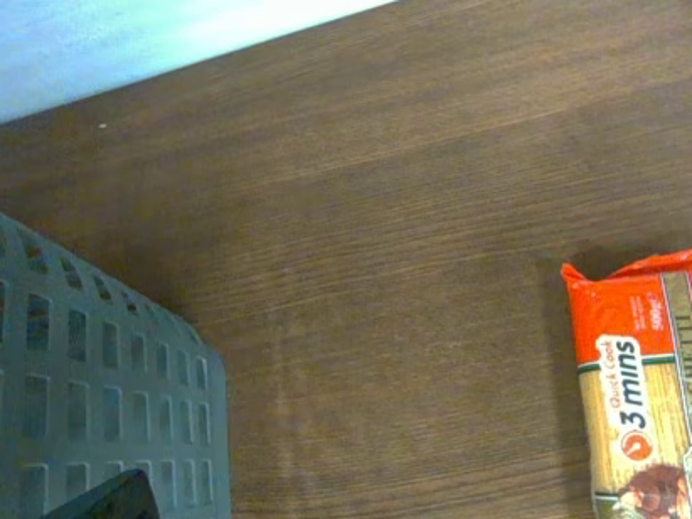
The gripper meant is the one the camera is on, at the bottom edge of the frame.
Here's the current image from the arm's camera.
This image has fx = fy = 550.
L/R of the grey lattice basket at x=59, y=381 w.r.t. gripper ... left
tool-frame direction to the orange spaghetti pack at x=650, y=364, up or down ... down
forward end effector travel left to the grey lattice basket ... 4.8 inches
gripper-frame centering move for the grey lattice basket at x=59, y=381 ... 6.2 inches left; 2.3 inches down
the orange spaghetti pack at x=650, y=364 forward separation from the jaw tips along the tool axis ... 8.0 inches
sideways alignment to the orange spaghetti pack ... 5.2 inches right
